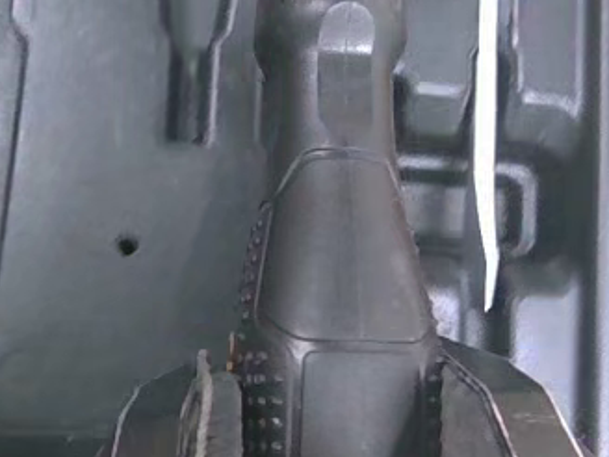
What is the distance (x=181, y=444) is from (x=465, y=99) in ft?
0.285

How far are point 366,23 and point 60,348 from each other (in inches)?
2.66

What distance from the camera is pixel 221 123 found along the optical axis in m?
0.123

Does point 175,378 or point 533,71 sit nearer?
point 175,378

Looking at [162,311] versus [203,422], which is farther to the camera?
[162,311]

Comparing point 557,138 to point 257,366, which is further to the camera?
point 557,138

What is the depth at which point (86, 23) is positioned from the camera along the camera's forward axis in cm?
12.3

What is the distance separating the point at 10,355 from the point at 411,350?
0.066 metres

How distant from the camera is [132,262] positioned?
0.118 meters

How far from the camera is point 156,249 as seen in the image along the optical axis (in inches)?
4.67

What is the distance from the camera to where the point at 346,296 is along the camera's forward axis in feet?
0.267

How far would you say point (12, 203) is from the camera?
0.115 metres

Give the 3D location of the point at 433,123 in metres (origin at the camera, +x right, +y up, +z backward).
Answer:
(0.022, 0.018, -0.131)

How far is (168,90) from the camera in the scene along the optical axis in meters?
0.124

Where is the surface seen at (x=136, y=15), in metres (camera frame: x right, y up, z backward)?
(-0.028, 0.036, -0.126)

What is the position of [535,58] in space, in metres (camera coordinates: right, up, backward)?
(0.040, 0.029, -0.132)

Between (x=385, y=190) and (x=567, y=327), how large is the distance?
0.178 feet

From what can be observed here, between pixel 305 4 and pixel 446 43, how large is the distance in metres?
0.048

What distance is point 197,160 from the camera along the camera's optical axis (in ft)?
0.400

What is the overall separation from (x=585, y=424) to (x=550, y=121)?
52mm

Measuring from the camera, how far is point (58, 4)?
12.2 centimetres
